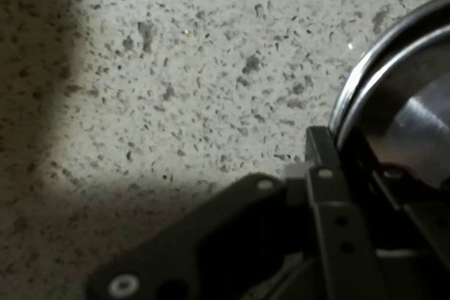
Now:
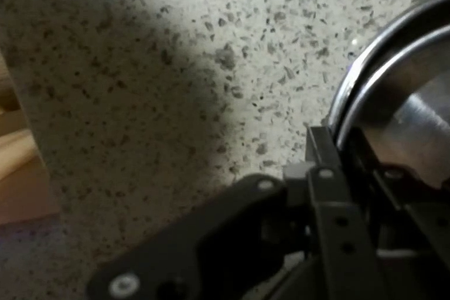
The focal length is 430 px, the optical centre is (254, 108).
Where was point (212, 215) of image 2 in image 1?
on the gripper
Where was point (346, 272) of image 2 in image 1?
on the gripper
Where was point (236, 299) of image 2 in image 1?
on the gripper
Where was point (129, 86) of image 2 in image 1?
out of view
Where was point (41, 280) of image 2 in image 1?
out of view
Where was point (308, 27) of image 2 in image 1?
out of view
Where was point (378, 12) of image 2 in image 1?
out of view
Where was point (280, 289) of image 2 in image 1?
on the gripper
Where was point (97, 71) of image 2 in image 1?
out of view
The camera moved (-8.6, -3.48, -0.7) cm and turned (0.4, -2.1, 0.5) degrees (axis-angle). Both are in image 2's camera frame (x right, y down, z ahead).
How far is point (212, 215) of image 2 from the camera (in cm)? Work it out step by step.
Match in image 1: it moves with the camera, so can't triangulate
Depth by eye ≈ 10.6 cm
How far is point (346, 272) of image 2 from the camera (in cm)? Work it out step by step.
Match in image 1: it moves with the camera, so can't triangulate
Depth by eye ≈ 8.0 cm
